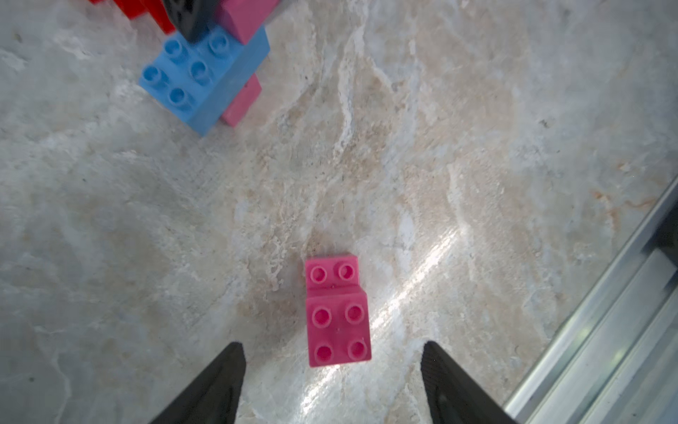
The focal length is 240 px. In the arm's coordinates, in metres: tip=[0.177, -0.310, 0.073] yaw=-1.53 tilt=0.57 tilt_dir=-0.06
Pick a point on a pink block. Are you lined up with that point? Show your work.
Pink block: pixel (337, 317)
Spot straight below the gripper: (331, 331)
Gap right in the image ≈ 0.003 m
Gap up in the image ≈ 0.006 m
Image right, in the arm's axes = (cos(yaw), sin(yaw)) = (cos(-1.53), sin(-1.53)) = (0.041, -0.999)
Image up, in the arm's axes = (-sin(yaw), cos(yaw)) = (0.999, 0.041)
Move = gap right · image right + gap up · image up = 0.003 · (0.041, -0.999) + 0.006 · (0.999, 0.041) = (0.006, -0.003) m
New position = tip + move = (0.177, -0.310) + (0.006, -0.003) = (0.183, -0.313) m
Length of the move = √(0.006² + (-0.003)²) = 0.007 m
Lined up (within 0.02 m)? 0.007 < 0.02, so yes
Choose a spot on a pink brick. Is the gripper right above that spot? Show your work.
Pink brick: pixel (250, 92)
Spot straight below the gripper: (331, 331)
Gap right in the image ≈ -0.049 m
Gap up in the image ≈ 0.129 m
Image right, in the arm's axes = (cos(yaw), sin(yaw)) = (cos(-1.53), sin(-1.53)) = (0.041, -0.999)
Image up, in the arm's axes = (-sin(yaw), cos(yaw)) = (0.999, 0.041)
Move = gap right · image right + gap up · image up = -0.049 · (0.041, -0.999) + 0.129 · (0.999, 0.041) = (0.127, 0.054) m
New position = tip + move = (0.177, -0.310) + (0.127, 0.054) = (0.304, -0.256) m
Length of the move = √(0.127² + 0.054²) = 0.138 m
Lined up (within 0.02 m)? 0.138 ≥ 0.02, so no
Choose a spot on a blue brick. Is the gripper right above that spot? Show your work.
Blue brick: pixel (196, 77)
Spot straight below the gripper: (331, 331)
Gap right in the image ≈ -0.066 m
Gap up in the image ≈ 0.116 m
Image right, in the arm's axes = (cos(yaw), sin(yaw)) = (cos(-1.53), sin(-1.53)) = (0.041, -0.999)
Image up, in the arm's axes = (-sin(yaw), cos(yaw)) = (0.999, 0.041)
Move = gap right · image right + gap up · image up = -0.066 · (0.041, -0.999) + 0.116 · (0.999, 0.041) = (0.113, 0.071) m
New position = tip + move = (0.177, -0.310) + (0.113, 0.071) = (0.290, -0.239) m
Length of the move = √(0.113² + 0.071²) = 0.133 m
Lined up (within 0.02 m)? 0.133 ≥ 0.02, so no
